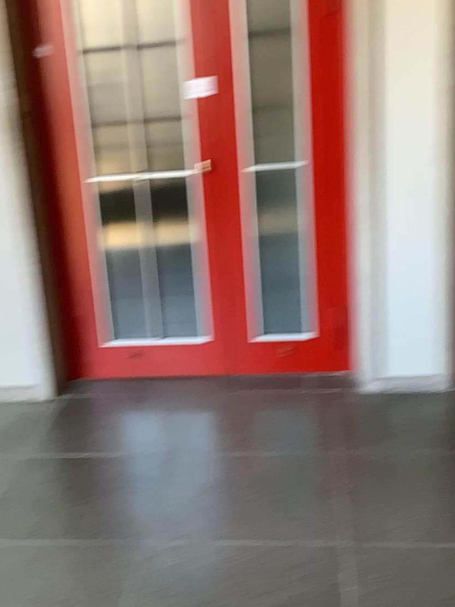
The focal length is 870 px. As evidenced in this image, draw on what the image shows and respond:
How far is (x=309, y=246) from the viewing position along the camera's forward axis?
4269 millimetres

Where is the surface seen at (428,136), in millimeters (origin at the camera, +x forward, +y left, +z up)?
(3885, -880, 734)

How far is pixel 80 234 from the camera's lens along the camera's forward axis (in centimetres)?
434

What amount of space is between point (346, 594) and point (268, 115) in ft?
7.62

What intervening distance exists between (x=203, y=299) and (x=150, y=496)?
51.8 inches

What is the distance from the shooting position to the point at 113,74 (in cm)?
415

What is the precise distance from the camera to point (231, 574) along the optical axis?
281 centimetres

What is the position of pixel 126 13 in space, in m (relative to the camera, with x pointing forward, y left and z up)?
(4.05, 0.48, 1.36)

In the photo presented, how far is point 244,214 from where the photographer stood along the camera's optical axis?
4288mm

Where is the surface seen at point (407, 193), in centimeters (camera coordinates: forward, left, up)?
(394, -80, 49)

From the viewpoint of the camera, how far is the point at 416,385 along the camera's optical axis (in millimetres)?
4228

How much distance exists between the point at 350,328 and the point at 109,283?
1.24m

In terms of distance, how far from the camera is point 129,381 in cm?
457

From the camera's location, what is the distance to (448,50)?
3.88 m

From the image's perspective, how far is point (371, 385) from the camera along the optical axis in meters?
4.23

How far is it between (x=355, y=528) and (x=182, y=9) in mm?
2451
